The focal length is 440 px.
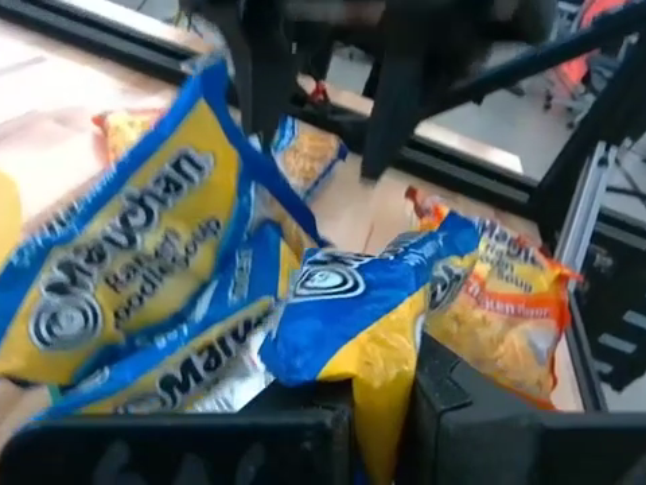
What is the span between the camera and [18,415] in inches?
7.98

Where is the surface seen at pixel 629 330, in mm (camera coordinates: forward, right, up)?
(520, 371, -107)

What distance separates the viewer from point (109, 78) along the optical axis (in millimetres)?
472

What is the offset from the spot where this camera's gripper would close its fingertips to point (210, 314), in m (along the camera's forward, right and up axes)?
(0.050, -0.052, -0.006)

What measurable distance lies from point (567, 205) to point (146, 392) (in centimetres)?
45.3

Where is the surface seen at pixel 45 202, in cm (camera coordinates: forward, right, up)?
(31.2, -19.9, 2.8)

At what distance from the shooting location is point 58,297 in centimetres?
15.1

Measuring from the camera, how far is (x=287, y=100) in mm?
255

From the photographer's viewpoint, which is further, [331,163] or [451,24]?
[331,163]

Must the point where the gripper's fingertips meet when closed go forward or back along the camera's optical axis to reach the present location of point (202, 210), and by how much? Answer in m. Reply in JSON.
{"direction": "forward", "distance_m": 0.067}

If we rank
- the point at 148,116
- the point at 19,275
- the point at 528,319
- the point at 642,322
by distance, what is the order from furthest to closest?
the point at 642,322, the point at 148,116, the point at 528,319, the point at 19,275

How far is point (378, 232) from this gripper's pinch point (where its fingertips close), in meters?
0.291

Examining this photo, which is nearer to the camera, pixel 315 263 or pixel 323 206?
pixel 315 263

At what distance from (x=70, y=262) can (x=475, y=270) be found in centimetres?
23.8

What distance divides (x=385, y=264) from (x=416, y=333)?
0.019 metres

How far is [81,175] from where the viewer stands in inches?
13.51

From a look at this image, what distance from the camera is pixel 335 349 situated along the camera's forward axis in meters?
0.070

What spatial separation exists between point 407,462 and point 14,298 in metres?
0.139

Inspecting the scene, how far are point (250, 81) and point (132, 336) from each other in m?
0.142

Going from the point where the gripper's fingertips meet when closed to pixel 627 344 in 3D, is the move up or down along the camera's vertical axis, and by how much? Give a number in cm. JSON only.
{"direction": "down", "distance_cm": 10.5}

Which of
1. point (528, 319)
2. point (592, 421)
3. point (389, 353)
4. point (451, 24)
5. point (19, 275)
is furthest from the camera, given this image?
point (528, 319)

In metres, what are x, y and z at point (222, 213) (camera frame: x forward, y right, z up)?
(0.181, -0.042, 0.012)

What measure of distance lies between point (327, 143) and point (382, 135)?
0.229 metres

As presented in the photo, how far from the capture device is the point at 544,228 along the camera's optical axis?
0.478m

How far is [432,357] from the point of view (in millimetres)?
75

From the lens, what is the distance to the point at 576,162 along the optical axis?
44.2cm

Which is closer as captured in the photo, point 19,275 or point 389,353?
point 389,353
